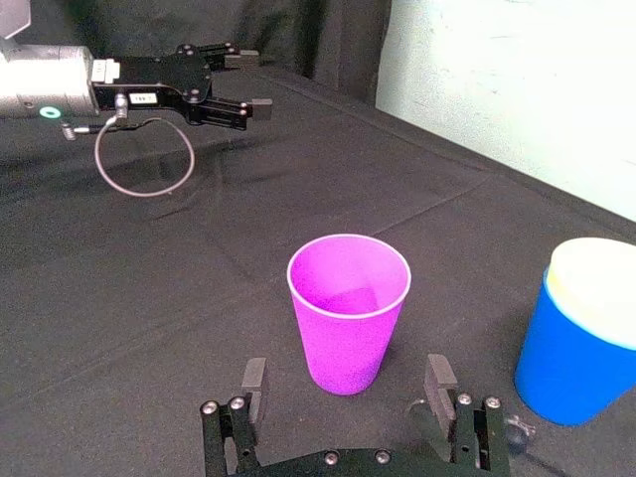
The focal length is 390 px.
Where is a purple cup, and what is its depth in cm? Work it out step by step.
Pixel: (348, 278)
Edges: (311, 376), (364, 236)
Size in pixels = √((364 - 311)² + (376 - 236)²) = 150 px
Physical size ≈ 9.0 cm
Depth = focal length × physical size / size in pixels = 390 × 9.0 / 150 = 23.4 cm
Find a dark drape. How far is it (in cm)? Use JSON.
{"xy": [325, 40], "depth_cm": 84.4}
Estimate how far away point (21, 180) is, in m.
0.442
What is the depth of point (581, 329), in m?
0.175
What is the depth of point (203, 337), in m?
0.271
